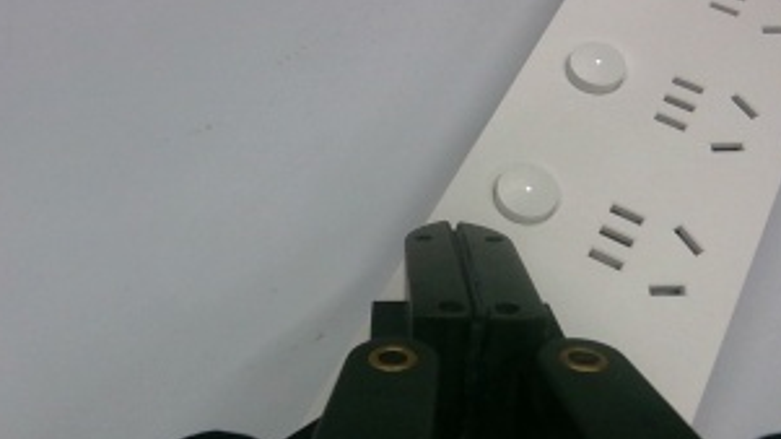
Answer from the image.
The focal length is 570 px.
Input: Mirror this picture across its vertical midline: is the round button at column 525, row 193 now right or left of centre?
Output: Left
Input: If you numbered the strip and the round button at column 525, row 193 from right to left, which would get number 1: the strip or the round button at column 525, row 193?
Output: The strip
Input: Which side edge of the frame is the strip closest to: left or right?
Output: Right
